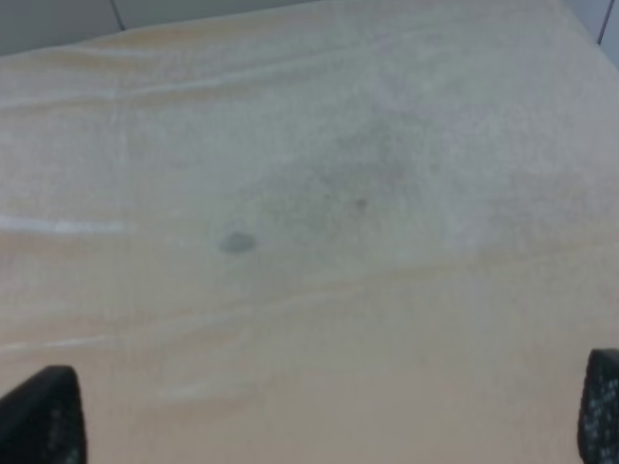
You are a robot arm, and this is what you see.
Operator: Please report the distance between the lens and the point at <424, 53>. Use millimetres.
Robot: approximately 600 mm
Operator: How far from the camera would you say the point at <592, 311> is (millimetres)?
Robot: approximately 408 mm
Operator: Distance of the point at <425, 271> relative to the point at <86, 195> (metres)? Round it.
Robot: approximately 0.27 m
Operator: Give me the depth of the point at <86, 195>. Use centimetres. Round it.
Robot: approximately 51 cm
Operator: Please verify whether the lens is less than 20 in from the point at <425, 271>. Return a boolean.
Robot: true
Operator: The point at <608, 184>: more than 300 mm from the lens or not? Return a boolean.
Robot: true
